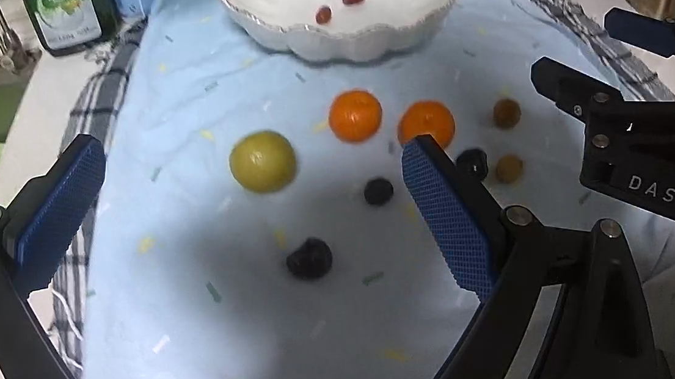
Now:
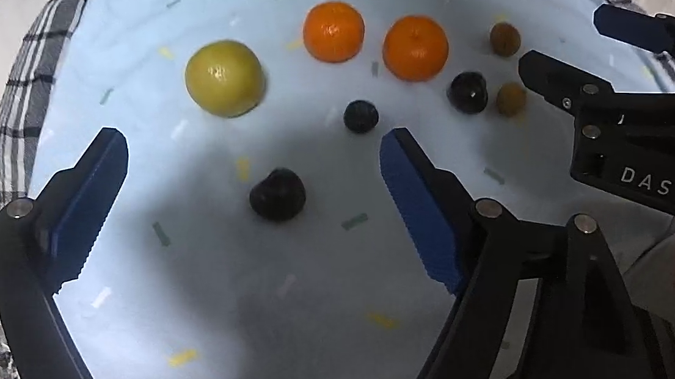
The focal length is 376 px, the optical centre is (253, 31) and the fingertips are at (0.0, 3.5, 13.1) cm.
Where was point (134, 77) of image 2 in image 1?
[179, 156]
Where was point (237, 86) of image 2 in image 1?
[273, 168]
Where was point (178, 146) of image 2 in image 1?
[224, 218]
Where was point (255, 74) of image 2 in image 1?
[289, 157]
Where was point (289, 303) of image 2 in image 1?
[321, 343]
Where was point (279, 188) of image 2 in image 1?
[310, 254]
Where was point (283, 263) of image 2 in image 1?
[314, 312]
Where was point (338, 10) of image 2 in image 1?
[360, 99]
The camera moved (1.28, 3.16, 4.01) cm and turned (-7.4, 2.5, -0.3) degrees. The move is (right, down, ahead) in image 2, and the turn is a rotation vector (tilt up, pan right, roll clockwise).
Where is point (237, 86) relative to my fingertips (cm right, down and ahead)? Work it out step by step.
In image 1: (273, 168)
Lens distortion: too large to triangulate
Depth by eye ≈ 21.7 cm
Right of the camera = (x − centre x) × depth ÷ focal length = (237 − 253) × 21.7 ÷ 376 = -0.9 cm
Down from the camera = (y − centre y) × depth ÷ focal length = (86 − 31) × 21.7 ÷ 376 = 3.2 cm
Offset = (right, down, depth) − fingertips = (-0.9, 3.2, 21.7) − (0.0, 3.5, 13.1) = (-0.9, -0.3, 8.6) cm
Between the fingers? no
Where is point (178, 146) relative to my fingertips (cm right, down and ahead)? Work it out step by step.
In image 1: (224, 218)
Lens distortion: significant, but it mostly cancels in the depth
With the camera's turn undone = (224, 218) rotated by (7.4, -2.5, 0.3) degrees = (209, 161)
Parallax in x = 209 − 178 = 31 px
Pixels from centre = 209 − 253 = -44 px
Depth = (focal length × move right − pixels from centre × move ahead) ÷ parallax = (376 × 1.28 − (-44) × 4.01) ÷ 31 = (481.28 − (-176.44)) ÷ 31 = 657.72 ÷ 31 = 21.2 cm
Right of the camera ≈ -4.4 cm
Down from the camera ≈ 6.8 cm
Offset = (right, down, depth) − fingertips = (-4.4, 6.8, 21.2) − (0.0, 3.5, 13.1) = (-4.4, 3.3, 8.1) cm
Between the fingers? no
